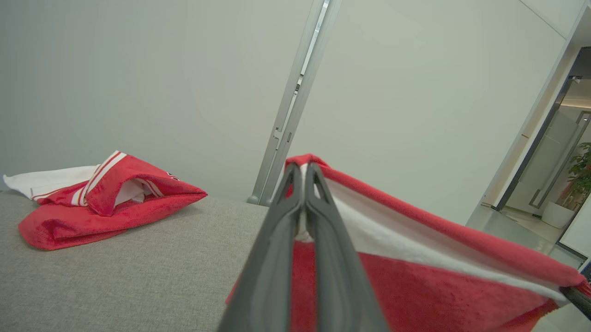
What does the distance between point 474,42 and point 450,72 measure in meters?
0.15

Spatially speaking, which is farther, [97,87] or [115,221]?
[97,87]

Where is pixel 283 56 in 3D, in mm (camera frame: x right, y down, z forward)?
(-35, -315, 697)

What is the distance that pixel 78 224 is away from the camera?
0.867 feet

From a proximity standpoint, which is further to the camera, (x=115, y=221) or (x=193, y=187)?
(x=193, y=187)

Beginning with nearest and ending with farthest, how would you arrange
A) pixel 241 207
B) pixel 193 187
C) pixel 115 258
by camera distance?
pixel 115 258 < pixel 193 187 < pixel 241 207

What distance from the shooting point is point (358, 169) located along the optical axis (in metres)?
0.87

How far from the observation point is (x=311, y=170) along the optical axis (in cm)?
9.5

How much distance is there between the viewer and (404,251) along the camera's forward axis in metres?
0.11

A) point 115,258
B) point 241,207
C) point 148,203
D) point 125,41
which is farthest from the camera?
point 125,41

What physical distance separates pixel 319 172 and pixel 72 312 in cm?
28.0

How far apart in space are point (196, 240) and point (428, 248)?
1.056 ft

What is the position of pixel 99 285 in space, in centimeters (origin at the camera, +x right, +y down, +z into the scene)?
(-20.8, 13.7, 22.8)

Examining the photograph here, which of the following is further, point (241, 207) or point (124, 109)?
point (124, 109)

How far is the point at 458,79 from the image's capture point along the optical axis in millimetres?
847

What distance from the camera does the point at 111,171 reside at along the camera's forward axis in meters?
0.32

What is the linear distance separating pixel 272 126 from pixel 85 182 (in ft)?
1.67

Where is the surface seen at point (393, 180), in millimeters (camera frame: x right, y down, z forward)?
(402, 93, 915)

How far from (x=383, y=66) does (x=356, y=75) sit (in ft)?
0.34

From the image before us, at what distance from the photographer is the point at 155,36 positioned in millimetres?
613

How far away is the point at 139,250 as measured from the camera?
11.28 inches

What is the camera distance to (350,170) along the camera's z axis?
861mm

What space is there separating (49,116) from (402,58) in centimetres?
112.8
